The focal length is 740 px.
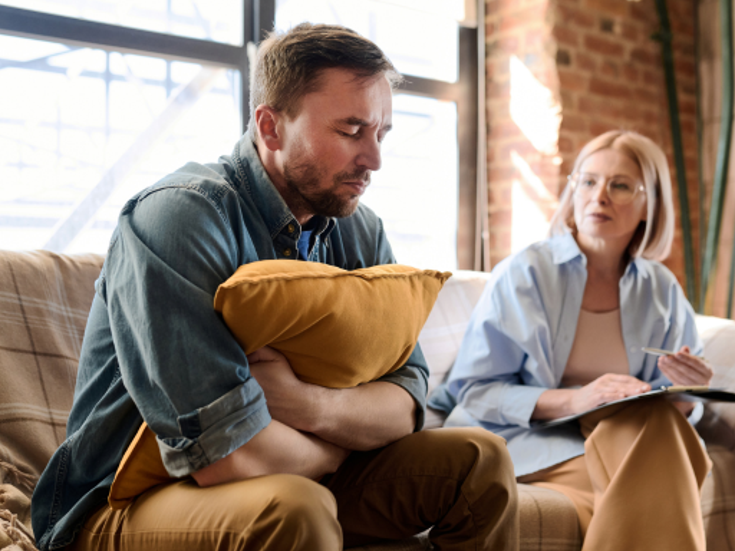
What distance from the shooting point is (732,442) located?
198 cm

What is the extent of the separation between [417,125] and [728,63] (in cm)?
136

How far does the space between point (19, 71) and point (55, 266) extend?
3.06 feet

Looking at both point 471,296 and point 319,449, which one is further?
point 471,296

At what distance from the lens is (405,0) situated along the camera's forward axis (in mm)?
3069

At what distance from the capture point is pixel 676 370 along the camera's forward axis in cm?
178

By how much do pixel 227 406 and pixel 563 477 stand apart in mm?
980

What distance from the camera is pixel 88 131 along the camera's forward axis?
2.43 m

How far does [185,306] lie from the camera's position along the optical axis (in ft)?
3.44

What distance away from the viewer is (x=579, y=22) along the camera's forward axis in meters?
3.11

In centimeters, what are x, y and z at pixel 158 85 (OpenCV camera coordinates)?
(-72, -65, 256)

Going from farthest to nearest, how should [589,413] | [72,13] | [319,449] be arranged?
[72,13]
[589,413]
[319,449]

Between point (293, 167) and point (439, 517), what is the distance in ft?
2.16

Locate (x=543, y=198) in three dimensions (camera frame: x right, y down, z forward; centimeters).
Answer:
(74, -32, 308)

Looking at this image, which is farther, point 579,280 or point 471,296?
point 471,296

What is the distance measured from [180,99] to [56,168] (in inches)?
19.3

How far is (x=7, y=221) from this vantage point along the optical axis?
230 cm

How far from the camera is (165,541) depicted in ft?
3.41

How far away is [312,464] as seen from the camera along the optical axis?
117cm

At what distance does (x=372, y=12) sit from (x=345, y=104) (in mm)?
1958

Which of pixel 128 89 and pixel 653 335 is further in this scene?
pixel 128 89

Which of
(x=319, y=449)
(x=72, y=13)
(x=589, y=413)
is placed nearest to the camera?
(x=319, y=449)

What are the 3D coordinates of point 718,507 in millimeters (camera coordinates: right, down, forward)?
(904, 597, 1881)
